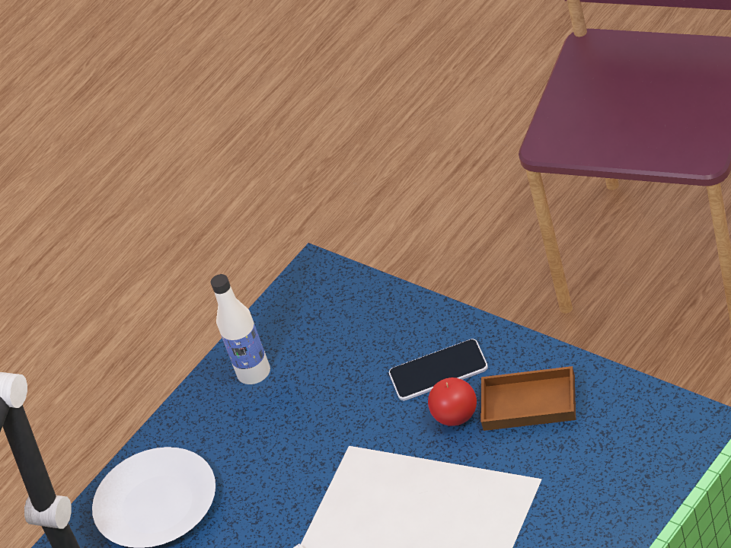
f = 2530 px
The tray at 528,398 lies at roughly 4.20 meters from the camera.
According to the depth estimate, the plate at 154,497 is 4.23 meters from the camera.
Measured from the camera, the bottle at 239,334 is 4.28 meters away.
